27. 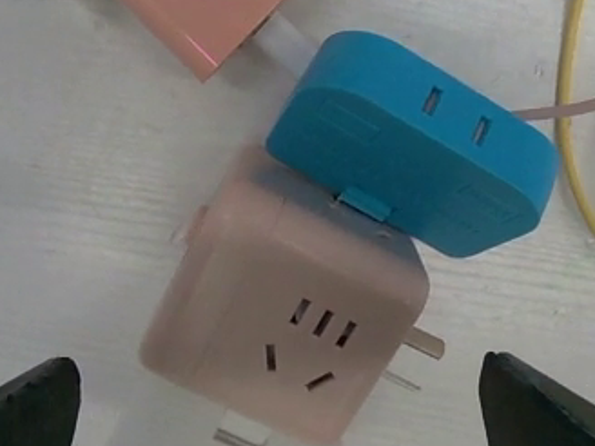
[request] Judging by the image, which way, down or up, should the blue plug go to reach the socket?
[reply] down
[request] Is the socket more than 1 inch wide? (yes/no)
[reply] yes
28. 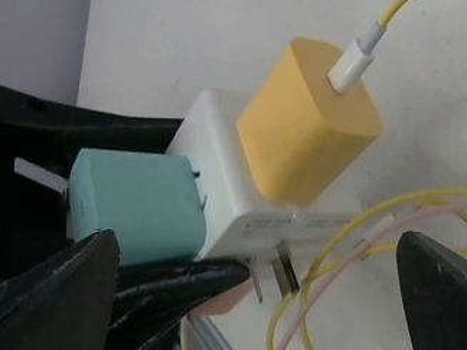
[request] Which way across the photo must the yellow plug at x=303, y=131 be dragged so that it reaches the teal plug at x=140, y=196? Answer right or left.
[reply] left
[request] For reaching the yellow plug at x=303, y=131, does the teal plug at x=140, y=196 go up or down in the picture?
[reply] up
